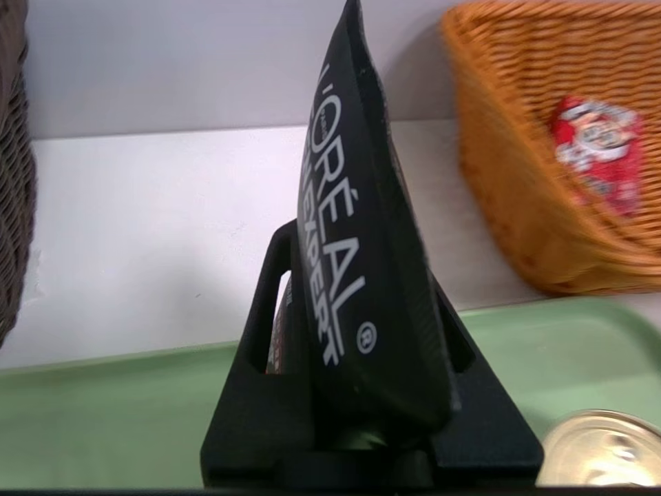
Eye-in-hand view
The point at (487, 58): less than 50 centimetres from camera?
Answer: Yes
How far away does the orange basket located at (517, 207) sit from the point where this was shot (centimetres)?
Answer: Approximately 23.4 centimetres
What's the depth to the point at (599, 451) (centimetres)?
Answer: Approximately 17.3 centimetres
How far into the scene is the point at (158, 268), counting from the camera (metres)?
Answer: Approximately 0.237 metres
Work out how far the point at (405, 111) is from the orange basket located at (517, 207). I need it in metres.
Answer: Approximately 0.125 metres
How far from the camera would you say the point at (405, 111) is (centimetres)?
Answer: Approximately 32.3 centimetres
